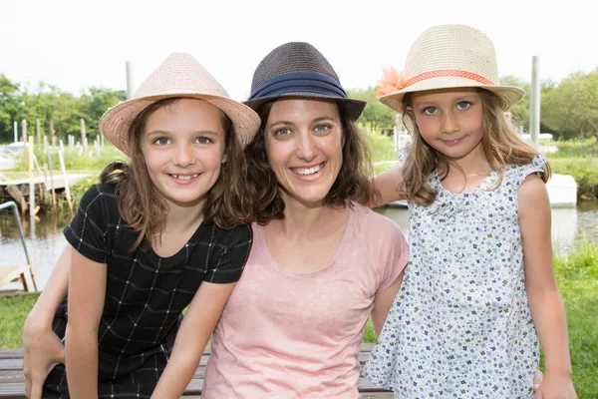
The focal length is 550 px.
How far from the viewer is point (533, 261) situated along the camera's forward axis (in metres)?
2.04

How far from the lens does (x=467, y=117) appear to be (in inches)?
84.4

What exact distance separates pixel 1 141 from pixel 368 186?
43577 mm

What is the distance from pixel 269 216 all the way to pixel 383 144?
53.7 feet

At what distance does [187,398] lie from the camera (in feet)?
8.06

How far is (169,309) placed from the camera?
211 centimetres

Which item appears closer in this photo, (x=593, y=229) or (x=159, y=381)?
(x=159, y=381)

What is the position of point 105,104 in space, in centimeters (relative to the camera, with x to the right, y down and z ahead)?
(-1599, -785, 4516)

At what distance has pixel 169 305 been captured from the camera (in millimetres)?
2105

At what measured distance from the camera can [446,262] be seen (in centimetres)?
214

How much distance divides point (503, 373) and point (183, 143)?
1.46m

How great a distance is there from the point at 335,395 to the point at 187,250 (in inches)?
29.8

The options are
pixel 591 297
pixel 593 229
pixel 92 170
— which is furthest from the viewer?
pixel 92 170

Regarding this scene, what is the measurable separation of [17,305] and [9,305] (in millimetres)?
123

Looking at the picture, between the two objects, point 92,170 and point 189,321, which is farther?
point 92,170

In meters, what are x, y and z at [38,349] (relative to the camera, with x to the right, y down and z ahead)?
(-0.99, 0.57, 2.09)

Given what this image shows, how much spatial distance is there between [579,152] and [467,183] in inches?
903

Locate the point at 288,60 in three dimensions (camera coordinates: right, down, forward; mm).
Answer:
(-39, -523, 2061)

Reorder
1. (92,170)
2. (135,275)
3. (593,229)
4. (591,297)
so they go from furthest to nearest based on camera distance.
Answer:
(92,170) → (593,229) → (591,297) → (135,275)

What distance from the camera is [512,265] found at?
207cm

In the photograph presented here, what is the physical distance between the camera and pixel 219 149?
204 cm

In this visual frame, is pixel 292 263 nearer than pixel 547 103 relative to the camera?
Yes

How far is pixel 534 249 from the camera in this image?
203 cm
